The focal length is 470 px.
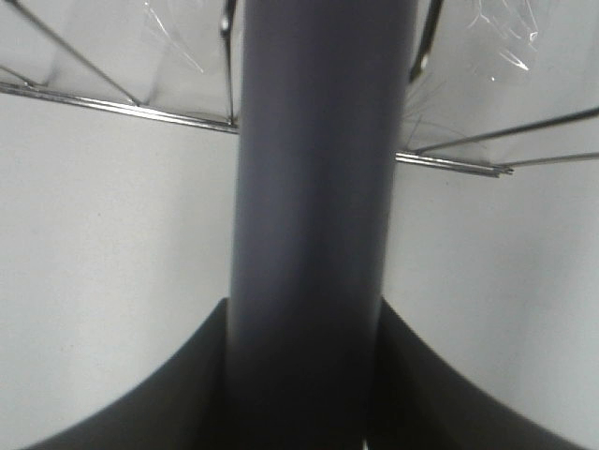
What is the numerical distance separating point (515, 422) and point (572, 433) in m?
0.197

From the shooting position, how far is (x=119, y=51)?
182 millimetres

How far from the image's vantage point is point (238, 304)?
0.291ft

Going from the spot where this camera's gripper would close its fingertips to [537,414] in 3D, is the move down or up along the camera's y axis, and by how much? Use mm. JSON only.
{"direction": "down", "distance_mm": 63}

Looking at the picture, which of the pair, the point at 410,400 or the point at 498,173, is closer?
the point at 410,400

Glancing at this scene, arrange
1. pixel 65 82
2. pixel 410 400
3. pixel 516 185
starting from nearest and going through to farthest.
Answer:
pixel 410 400 < pixel 65 82 < pixel 516 185

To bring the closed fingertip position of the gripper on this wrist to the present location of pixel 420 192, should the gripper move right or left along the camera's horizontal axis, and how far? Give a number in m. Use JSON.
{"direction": "right", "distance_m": 0.051}

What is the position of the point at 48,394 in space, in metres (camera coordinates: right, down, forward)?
(-0.104, 0.077, 0.196)

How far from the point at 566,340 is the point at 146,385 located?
0.202m

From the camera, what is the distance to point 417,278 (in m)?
0.204

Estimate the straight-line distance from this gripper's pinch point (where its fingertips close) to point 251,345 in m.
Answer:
0.036

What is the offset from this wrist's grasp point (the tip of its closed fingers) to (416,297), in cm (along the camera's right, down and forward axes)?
(5.1, 0.8, 8.5)

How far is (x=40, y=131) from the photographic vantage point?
7.22 inches

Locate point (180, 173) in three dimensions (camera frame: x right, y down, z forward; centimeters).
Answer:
(-4.8, -1.4, 19.0)

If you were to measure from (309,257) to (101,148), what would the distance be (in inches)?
5.40

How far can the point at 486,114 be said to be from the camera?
0.649 feet

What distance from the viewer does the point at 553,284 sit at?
21.0 centimetres

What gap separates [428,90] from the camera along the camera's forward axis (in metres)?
0.194

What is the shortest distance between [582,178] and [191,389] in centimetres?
19.6

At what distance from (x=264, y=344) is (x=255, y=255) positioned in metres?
0.016

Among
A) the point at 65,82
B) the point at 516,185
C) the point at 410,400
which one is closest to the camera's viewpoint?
the point at 410,400

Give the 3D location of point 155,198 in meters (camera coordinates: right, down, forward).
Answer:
(-0.058, -0.004, 0.190)

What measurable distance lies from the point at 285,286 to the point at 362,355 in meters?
0.023

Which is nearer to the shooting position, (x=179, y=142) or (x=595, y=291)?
(x=179, y=142)

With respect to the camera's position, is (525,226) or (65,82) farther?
(525,226)

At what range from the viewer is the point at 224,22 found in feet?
0.604

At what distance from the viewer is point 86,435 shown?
61 millimetres
